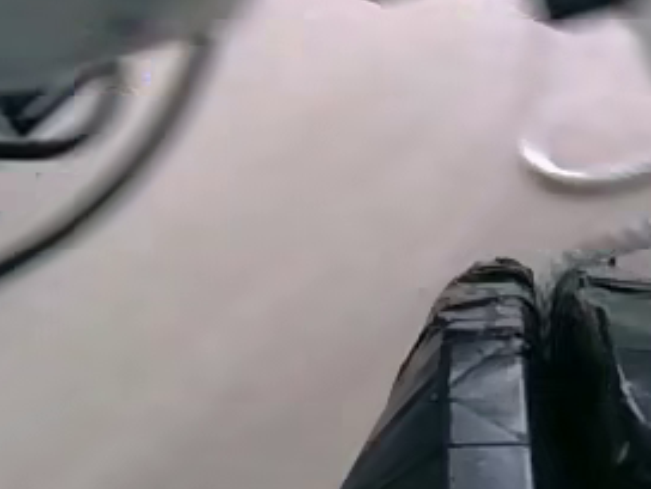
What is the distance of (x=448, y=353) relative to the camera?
7.4cm

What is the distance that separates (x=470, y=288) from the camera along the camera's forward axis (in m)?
0.09

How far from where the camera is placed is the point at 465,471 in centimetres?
6.1

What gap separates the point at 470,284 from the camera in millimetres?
90

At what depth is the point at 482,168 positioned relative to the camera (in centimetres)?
26.1

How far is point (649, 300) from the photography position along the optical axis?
3.18 inches

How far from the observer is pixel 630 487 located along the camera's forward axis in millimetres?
61
